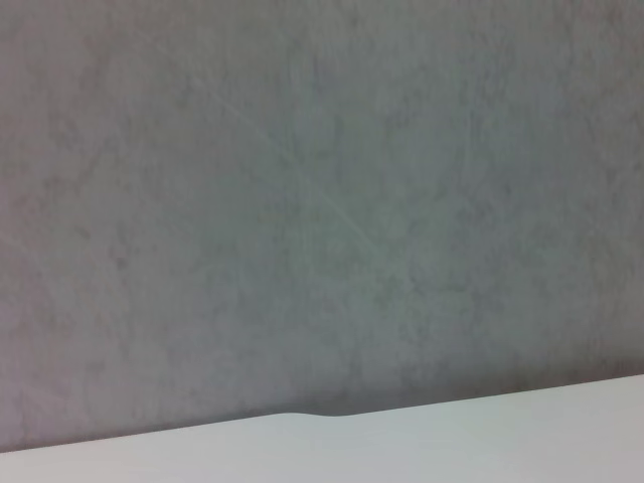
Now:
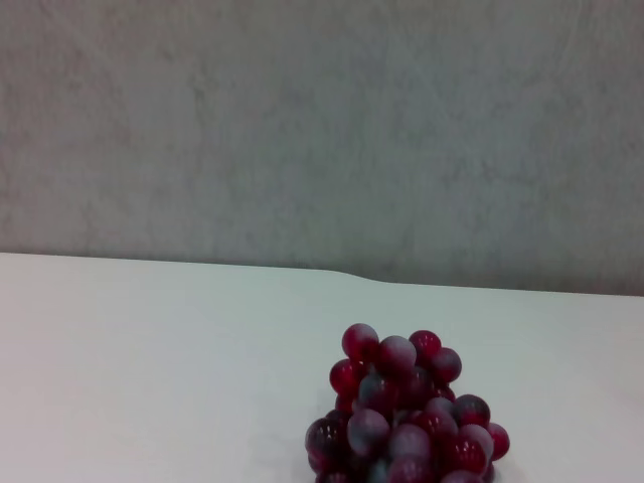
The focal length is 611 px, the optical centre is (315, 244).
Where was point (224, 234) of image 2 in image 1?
[167, 396]
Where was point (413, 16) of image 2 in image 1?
[316, 157]
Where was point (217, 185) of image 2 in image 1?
[152, 348]
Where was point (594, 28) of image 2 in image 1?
[485, 140]
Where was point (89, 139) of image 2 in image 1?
[12, 327]
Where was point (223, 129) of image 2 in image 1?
[150, 292]
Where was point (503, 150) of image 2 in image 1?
[428, 263]
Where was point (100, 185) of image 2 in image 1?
[29, 371]
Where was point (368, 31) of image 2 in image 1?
[277, 177]
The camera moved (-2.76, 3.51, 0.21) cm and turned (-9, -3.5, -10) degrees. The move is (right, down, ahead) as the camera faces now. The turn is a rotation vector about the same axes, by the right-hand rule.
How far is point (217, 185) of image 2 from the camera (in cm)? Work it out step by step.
In image 1: (152, 348)
Lens distortion: small
Corrected for the turn = (152, 348) rotated by (9, 3.5, 10) degrees = (186, 225)
Shift in y = 225 − 185 = 40 px
Pixels from centre = 225 − 244 = -19 px
Depth = (focal length × move down − pixels from centre × move ahead) ÷ shift = (611 × 3.51 − (-19) × 0.21) ÷ 40 = (2144.61 − (-3.99)) ÷ 40 = 2148.6 ÷ 40 = 53.7 cm
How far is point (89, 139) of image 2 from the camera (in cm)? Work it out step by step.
In image 1: (12, 327)
Lens distortion: small
Corrected for the turn = (12, 327) rotated by (9, 3.5, 10) degrees = (57, 181)
Shift in y = 181 − 139 = 42 px
Pixels from centre = 181 − 244 = -63 px
Depth = (focal length × move down − pixels from centre × move ahead) ÷ shift = (611 × 3.51 − (-63) × 0.21) ÷ 42 = (2144.61 − (-13.23)) ÷ 42 = 2157.84 ÷ 42 = 51.4 cm
